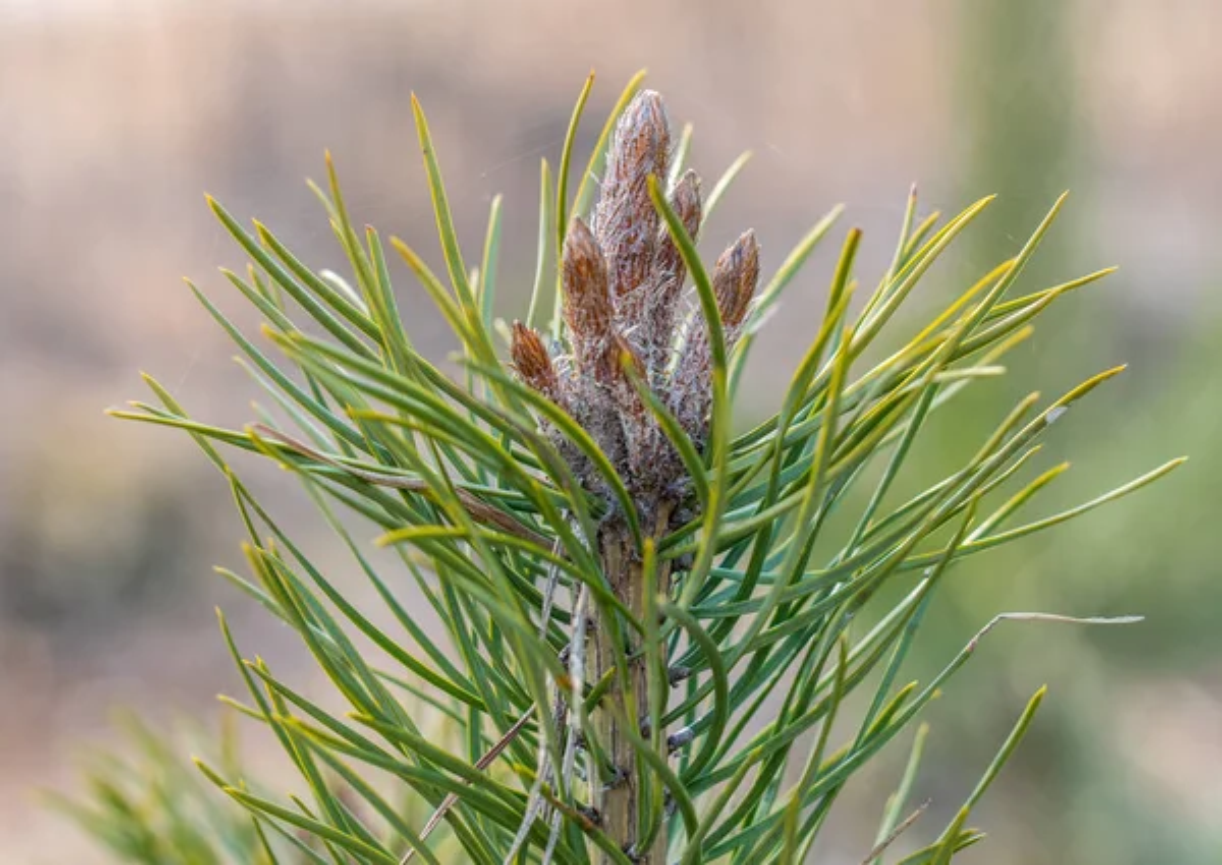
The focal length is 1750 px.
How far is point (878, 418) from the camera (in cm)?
11.0
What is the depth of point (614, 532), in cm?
11.7
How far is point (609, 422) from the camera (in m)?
0.115
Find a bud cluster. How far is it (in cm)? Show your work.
Pixel: (638, 312)
Edge pixels: (638, 503), (650, 92)
Size in the image = √((650 - 638)² + (503 - 92)²) = 411 px
True size ≈ 2.7 cm
Depth = focal length × true size / size in the image = 1750 × 2.7 / 411 = 11.5 cm
